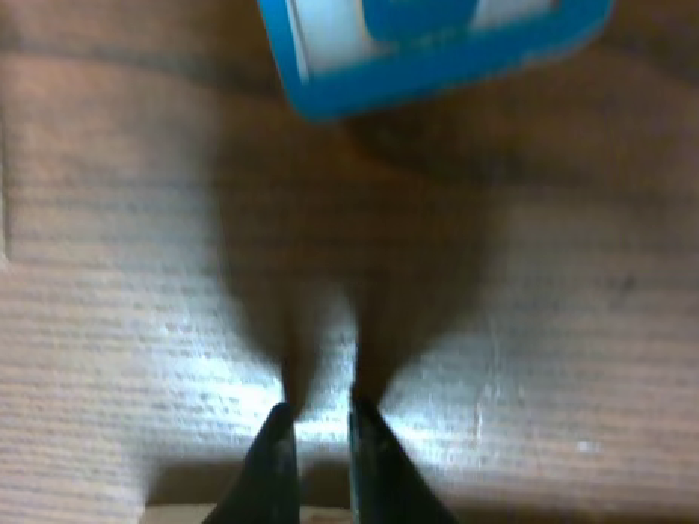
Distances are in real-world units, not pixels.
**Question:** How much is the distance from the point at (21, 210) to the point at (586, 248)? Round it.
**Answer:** 4 inches

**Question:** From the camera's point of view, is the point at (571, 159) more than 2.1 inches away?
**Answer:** yes

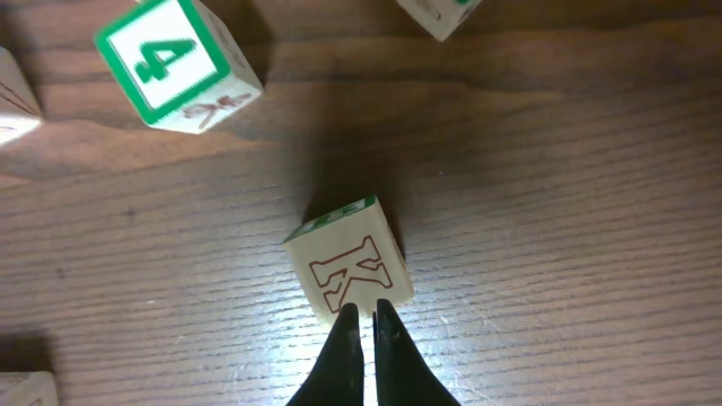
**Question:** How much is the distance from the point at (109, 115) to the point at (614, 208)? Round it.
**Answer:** 7 inches

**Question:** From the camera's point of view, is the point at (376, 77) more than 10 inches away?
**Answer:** no

